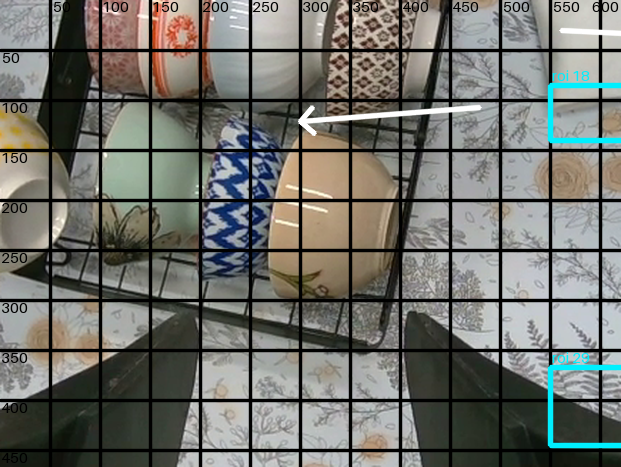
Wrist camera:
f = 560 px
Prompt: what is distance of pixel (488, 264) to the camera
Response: Roughly 42.5 centimetres.

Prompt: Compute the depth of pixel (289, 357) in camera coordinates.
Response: I'd estimate 44.2 centimetres.

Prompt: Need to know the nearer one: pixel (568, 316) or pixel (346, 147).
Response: The closer one is pixel (346, 147).

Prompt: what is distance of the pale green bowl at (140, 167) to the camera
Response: The depth is 35.3 centimetres.

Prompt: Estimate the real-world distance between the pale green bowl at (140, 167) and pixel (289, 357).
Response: Around 18.8 centimetres, point to point.

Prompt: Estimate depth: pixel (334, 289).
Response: Depth: 35.0 centimetres.

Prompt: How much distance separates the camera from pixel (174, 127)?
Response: I'd estimate 38.2 centimetres.

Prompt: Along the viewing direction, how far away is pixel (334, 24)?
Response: Estimated at 33.7 centimetres.

